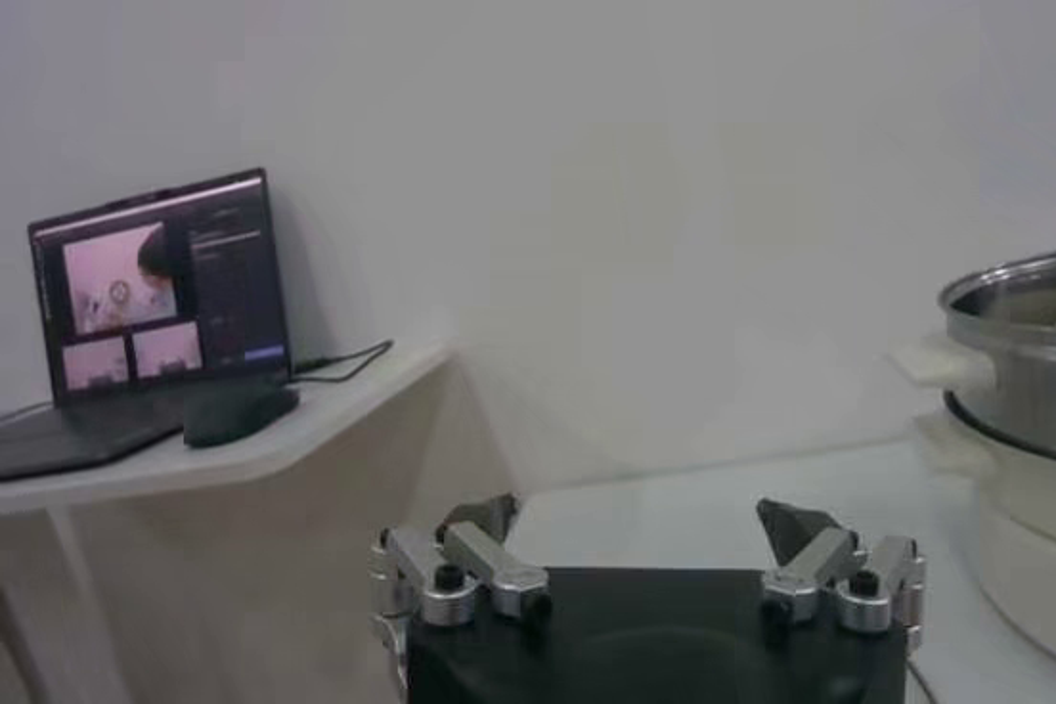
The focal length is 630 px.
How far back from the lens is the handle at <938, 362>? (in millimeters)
392

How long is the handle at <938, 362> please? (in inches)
2.5

